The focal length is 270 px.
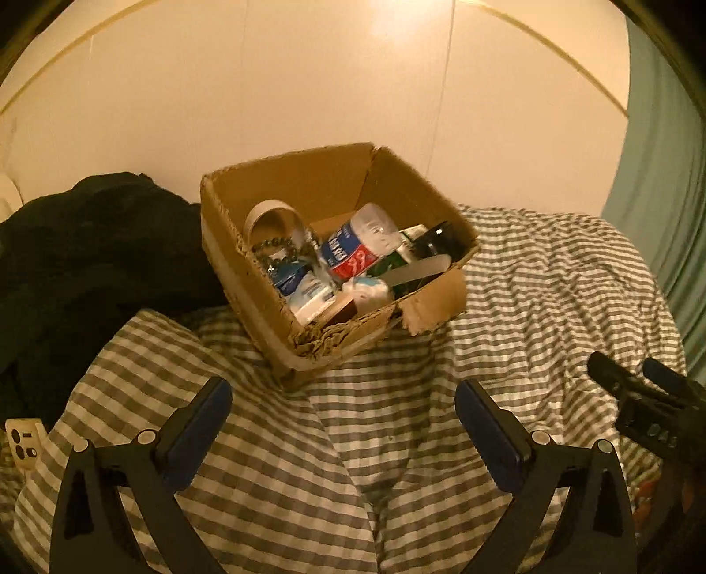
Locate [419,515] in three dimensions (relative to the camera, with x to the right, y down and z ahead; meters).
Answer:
(0.060, 0.175, 0.165)

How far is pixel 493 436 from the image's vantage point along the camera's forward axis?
7.1 centimetres

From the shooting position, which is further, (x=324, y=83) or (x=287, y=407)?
(x=324, y=83)

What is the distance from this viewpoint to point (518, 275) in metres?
0.442

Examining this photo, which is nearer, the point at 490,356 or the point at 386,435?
the point at 386,435

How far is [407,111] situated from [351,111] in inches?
4.47

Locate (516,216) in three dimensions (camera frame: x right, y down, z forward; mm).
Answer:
(378, -189, 496)

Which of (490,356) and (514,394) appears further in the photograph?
(490,356)

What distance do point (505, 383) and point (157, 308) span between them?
0.419 m

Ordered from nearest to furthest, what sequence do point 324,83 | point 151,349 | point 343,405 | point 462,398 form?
point 462,398
point 151,349
point 343,405
point 324,83

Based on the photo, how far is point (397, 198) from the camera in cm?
39.4

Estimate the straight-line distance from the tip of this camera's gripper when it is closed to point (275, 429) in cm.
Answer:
10.3

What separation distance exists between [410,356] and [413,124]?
45.0 cm

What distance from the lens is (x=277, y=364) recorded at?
0.785 feet

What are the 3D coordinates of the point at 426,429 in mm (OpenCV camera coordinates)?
(87, 136, 258)

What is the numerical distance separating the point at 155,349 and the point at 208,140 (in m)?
0.459

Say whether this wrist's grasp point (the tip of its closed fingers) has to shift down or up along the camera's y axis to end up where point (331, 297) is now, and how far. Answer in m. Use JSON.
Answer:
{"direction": "up", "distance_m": 0.038}

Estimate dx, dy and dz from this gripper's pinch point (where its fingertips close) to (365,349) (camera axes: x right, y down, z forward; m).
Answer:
(0.025, 0.025, 0.201)

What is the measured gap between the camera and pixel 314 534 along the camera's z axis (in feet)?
0.440

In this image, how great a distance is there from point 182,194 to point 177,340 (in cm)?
45.9

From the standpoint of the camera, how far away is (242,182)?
0.280 m

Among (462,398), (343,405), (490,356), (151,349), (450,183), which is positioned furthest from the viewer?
(450,183)

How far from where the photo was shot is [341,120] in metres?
0.443

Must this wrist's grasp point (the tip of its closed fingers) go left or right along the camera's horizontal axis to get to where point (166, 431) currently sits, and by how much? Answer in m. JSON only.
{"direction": "left", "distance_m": 0.055}

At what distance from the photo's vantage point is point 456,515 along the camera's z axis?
158 millimetres

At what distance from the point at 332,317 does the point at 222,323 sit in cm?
14.4

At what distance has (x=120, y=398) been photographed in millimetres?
124
